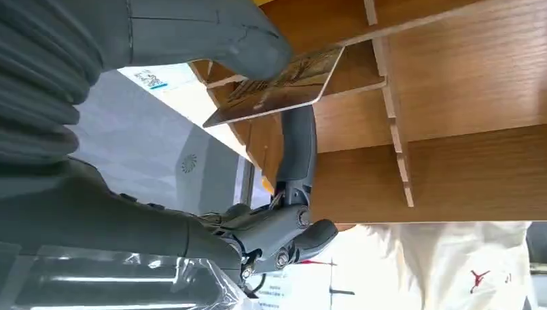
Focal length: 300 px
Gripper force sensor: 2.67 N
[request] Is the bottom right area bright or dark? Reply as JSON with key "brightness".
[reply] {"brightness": "bright"}
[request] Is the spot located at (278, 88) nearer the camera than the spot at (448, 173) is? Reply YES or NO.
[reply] YES.
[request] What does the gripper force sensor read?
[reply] The gripper force sensor reads 2.67 N.
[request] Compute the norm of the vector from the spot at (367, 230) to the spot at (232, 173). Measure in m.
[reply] Roughly 0.75 meters.
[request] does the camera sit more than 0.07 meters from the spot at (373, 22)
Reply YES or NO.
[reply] YES.
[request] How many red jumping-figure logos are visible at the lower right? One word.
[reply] One
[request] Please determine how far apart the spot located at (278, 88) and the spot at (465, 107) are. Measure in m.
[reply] Roughly 0.14 meters.
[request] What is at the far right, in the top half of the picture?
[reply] Brown wooden shelving
